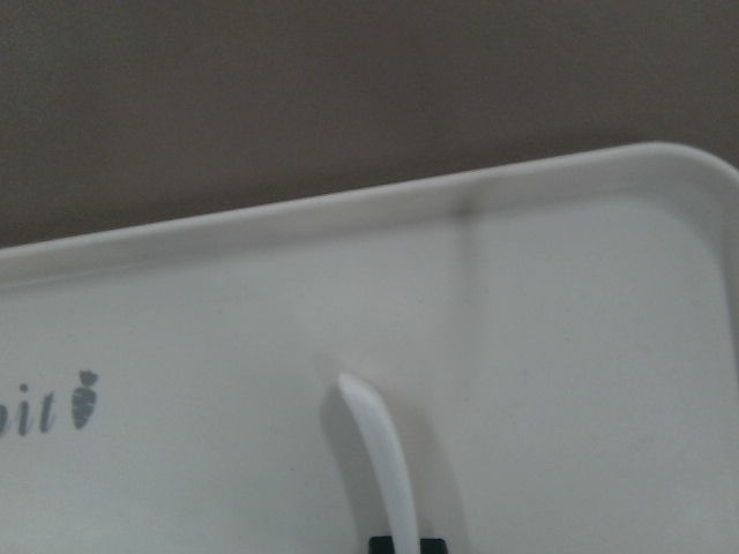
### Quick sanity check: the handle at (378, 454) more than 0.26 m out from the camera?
no

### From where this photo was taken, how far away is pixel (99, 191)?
I'd estimate 15.7 cm.

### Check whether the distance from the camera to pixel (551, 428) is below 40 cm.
yes

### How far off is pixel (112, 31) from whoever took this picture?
Maybe 15.5 cm.

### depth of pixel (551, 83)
Roughly 15.3 cm.

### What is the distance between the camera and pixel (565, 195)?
It's roughly 15.4 cm from the lens.

